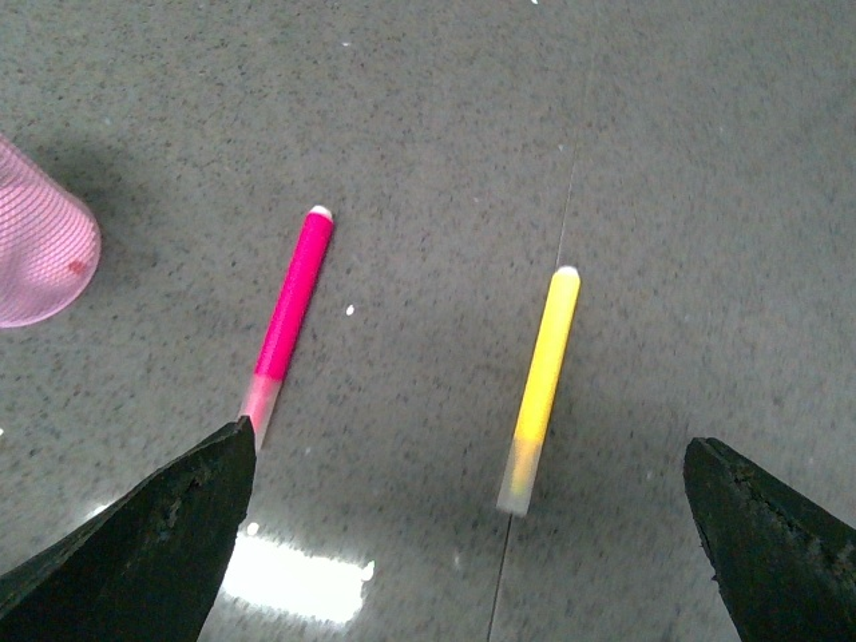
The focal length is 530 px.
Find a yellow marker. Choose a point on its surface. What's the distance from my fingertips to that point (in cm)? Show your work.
Where the fingertips would meet: at (469, 447), depth ≈ 10.0 cm
Yellow marker: at (515, 494), depth ≈ 25.7 cm
Ahead = object depth − fingertip depth = 25.7 − 10.0 = 15.7 cm
Right of the fingertips ≈ 3.4 cm
Down from the fingertips ≈ 5.8 cm
Straight-line distance = √(ahead² + right² + down²) = √(15.7² + 3.4² + 5.8²) = 17.1 cm
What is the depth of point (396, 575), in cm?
25.0
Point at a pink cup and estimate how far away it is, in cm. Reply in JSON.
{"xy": [48, 230], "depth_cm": 24.3}
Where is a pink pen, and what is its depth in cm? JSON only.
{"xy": [286, 320], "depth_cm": 26.7}
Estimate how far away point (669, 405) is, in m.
0.28
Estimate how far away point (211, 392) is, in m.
0.27
